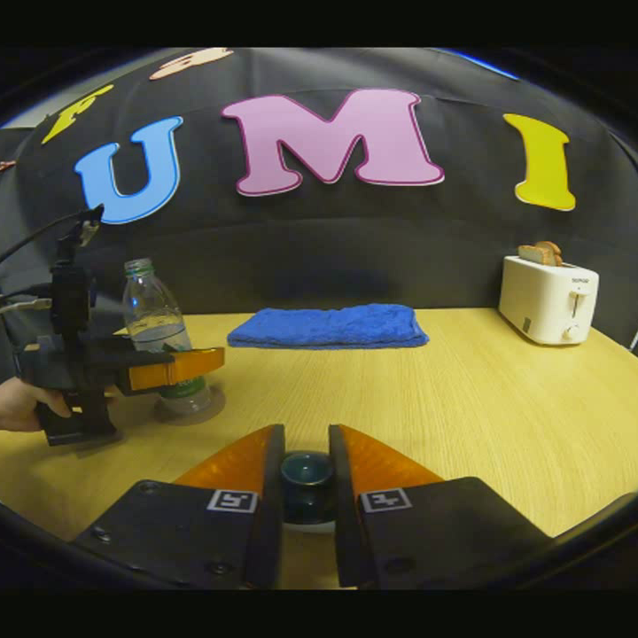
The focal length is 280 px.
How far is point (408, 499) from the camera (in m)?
0.066
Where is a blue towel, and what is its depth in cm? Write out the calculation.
Location: (376, 324)
Edge pixels: (234, 330), (417, 325)
Span in the image = √((417 - 234)² + (330 - 325)²) = 183 px
Real span ≈ 37.9 cm
Depth = focal length × real span / span in the image = 280 × 37.9 / 183 = 58.0 cm
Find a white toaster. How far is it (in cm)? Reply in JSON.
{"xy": [540, 313], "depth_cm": 37.2}
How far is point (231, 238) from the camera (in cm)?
60.8
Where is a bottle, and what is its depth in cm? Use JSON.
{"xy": [155, 324], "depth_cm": 27.1}
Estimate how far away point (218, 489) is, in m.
0.073
